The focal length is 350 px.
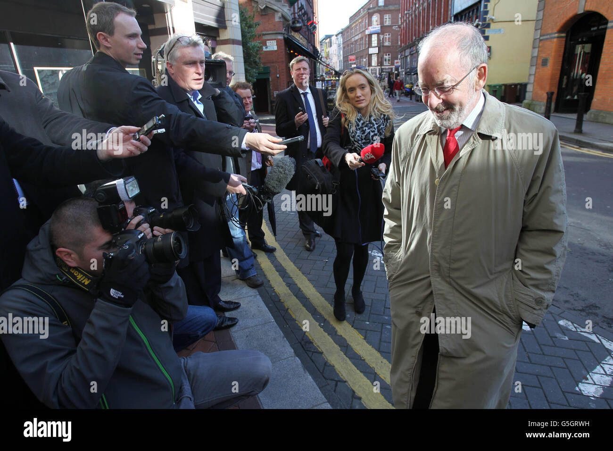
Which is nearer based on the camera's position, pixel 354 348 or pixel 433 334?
pixel 433 334

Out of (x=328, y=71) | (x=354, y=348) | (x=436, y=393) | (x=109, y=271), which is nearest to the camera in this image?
(x=109, y=271)

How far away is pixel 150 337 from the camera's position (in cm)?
179

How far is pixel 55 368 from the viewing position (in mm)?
1439

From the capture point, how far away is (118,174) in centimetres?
203

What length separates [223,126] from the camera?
215cm

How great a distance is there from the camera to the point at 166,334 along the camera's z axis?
6.37 feet

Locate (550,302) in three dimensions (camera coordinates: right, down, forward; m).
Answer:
(1.09, 0.35, 1.59)

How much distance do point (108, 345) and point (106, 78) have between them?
1.70 meters

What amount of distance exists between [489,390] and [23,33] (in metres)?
7.69

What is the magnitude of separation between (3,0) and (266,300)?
5.89 meters

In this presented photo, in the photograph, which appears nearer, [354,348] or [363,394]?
[363,394]

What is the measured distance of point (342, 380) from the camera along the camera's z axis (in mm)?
2707

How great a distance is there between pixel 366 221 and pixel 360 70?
1.37 metres

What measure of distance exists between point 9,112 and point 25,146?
39cm

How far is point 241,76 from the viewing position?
16.8 m

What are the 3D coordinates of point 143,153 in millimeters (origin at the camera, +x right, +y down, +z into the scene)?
(-1136, -501, 2467)

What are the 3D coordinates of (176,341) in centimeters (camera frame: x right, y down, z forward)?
(-85, 76, 230)

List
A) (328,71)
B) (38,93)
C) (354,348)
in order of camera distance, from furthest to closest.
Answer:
(328,71) → (354,348) → (38,93)

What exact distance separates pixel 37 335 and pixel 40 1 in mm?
7045

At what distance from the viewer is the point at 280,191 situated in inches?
115

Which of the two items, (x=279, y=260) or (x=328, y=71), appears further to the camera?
(x=328, y=71)

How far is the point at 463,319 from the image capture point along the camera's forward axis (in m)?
1.65
